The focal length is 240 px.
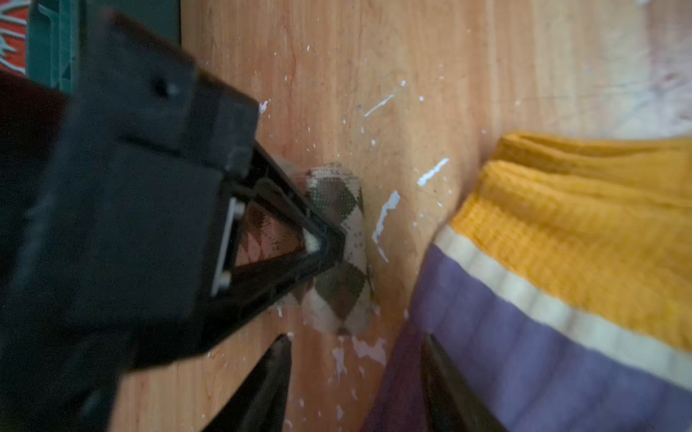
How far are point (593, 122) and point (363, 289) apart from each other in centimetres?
12.3

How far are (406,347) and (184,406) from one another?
30.4cm

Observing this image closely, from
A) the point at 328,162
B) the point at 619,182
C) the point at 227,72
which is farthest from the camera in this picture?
the point at 227,72

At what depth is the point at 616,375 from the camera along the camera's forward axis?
0.083 metres

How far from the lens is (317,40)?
0.568 feet

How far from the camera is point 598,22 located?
0.095 metres

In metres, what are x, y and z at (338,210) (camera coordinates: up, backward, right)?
(-0.001, -0.131, -0.007)

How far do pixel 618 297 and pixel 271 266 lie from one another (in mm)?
132

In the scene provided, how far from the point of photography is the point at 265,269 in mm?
109

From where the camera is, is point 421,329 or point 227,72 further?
point 227,72

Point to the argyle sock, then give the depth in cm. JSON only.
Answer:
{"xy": [342, 284], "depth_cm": 13.1}

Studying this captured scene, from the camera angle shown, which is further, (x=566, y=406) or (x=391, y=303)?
(x=391, y=303)

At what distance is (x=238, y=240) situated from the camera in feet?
0.273

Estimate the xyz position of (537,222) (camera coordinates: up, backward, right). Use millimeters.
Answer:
(-5, -94, 72)

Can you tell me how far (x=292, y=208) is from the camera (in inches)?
3.94

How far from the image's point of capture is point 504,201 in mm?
97

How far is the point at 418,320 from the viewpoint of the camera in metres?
0.122

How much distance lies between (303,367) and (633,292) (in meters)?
0.183
